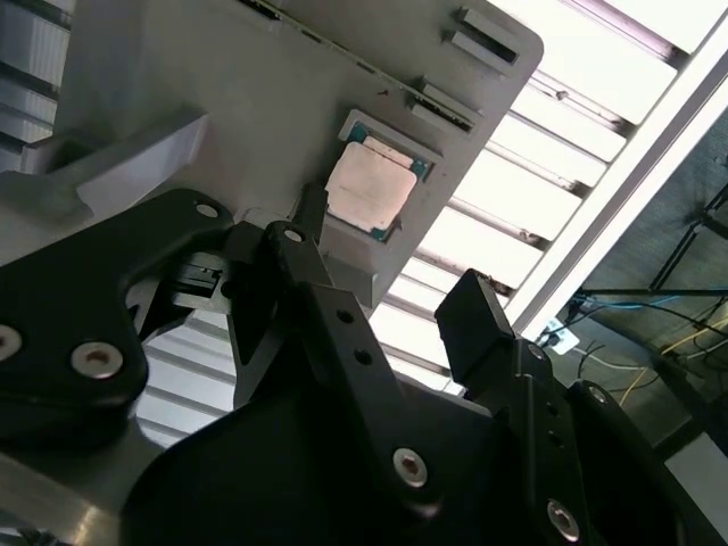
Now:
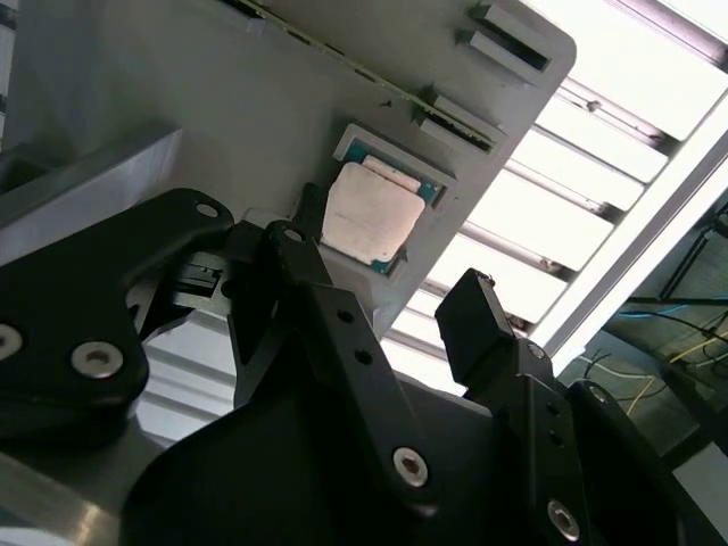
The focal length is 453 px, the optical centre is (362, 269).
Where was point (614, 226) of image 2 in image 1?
[583, 201]
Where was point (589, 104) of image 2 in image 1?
[558, 93]
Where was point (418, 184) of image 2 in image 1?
[410, 161]
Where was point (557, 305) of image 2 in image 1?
[534, 272]
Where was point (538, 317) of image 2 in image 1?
[518, 284]
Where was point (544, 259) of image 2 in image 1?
[523, 231]
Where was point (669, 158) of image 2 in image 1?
[627, 140]
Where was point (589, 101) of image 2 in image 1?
[558, 91]
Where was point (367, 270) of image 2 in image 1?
[367, 237]
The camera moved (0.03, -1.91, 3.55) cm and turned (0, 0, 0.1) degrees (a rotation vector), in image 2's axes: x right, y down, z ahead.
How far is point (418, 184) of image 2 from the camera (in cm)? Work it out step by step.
Match in image 1: (410, 161)
Lens distortion: small
Corrected for the turn = (410, 161) rotated by (0, 0, -0.1) degrees = (410, 161)
Parallax in y = 161 − 184 = -23 px
Pixels from centre = 161 − 269 = -108 px
Depth = (focal length × move down − pixels from centre × move ahead) ÷ parallax = (453 × (-1.91) − (-108) × 3.55) ÷ (-23) = (-865.23 − (-383.4)) ÷ (-23) = -481.83 ÷ (-23) = 20.9 cm
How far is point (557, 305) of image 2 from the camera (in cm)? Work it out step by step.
Match in image 1: (534, 272)
Lens distortion: small
Corrected for the turn = (534, 272) rotated by (0, 0, -0.1) degrees = (534, 272)
Parallax in y = 272 − 305 = -33 px
Pixels from centre = 272 − 269 = 3 px
Depth = (focal length × move down − pixels from centre × move ahead) ÷ parallax = (453 × (-1.91) − 3 × 3.55) ÷ (-33) = (-865.23 − 10.65) ÷ (-33) = -875.88 ÷ (-33) = 26.5 cm
